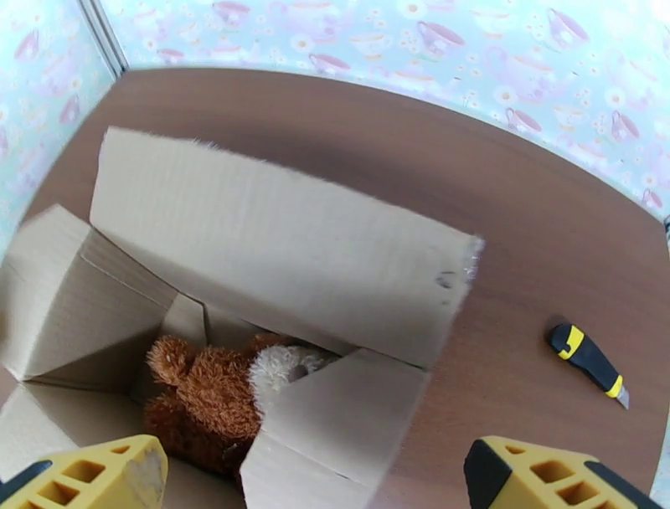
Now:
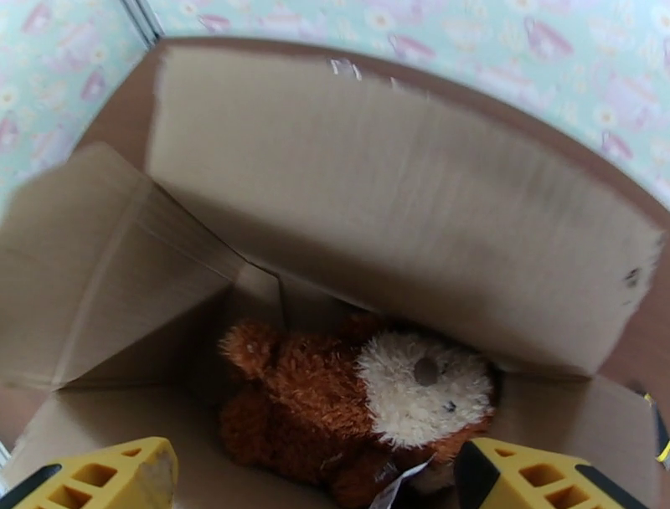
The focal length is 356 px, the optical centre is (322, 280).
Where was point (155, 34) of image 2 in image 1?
[122, 67]
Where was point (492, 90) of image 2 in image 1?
[401, 91]
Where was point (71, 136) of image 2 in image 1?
[51, 154]
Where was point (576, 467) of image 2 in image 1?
on the gripper
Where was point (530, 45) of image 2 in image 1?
[426, 45]
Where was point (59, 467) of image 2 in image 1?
on the gripper
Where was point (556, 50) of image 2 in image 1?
[449, 45]
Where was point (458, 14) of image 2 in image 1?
[363, 29]
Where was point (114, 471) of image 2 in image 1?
on the gripper
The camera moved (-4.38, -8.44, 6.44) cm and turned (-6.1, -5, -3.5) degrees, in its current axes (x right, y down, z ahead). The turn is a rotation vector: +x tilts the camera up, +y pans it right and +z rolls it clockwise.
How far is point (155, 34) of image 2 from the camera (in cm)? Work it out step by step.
Match in image 1: (122, 67)
Lens distortion: too large to triangulate
Estimated depth ≈ 46.2 cm
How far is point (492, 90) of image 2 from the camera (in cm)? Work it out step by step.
Match in image 1: (401, 91)
Lens distortion: too large to triangulate
Estimated depth ≈ 37.4 cm
